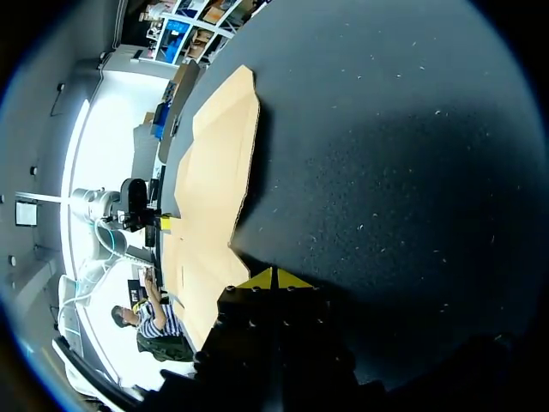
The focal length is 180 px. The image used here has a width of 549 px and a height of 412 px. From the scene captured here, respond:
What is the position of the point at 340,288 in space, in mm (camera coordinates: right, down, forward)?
(27, 35, 68)

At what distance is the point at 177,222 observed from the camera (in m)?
0.29

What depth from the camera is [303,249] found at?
85mm

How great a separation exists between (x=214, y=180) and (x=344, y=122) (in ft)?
0.46

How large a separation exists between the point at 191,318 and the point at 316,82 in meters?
0.35

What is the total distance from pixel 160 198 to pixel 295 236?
141.4cm

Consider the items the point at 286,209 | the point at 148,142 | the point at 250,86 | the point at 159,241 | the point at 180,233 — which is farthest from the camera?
the point at 148,142

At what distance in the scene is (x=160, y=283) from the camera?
1115 mm

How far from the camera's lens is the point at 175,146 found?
50.0 cm

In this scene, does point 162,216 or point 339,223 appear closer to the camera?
point 339,223

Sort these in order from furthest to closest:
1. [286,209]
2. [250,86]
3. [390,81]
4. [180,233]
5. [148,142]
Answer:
[148,142] > [180,233] > [250,86] > [286,209] > [390,81]

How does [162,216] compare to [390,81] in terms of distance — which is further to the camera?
[162,216]

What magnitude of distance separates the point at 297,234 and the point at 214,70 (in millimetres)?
403

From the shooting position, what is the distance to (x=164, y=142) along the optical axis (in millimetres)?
1402

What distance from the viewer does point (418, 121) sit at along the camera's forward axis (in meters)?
0.05

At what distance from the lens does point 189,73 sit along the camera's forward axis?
1488mm

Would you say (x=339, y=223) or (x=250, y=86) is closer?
(x=339, y=223)

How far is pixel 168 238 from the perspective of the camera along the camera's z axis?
0.32 meters

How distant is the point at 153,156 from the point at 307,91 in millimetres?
3079

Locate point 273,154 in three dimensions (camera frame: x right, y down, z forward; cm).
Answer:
(-0.2, -3.2, 10.9)

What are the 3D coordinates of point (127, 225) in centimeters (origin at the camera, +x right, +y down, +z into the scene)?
(-30.3, 3.9, 27.3)

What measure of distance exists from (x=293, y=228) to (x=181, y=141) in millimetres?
456

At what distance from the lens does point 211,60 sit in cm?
221.6
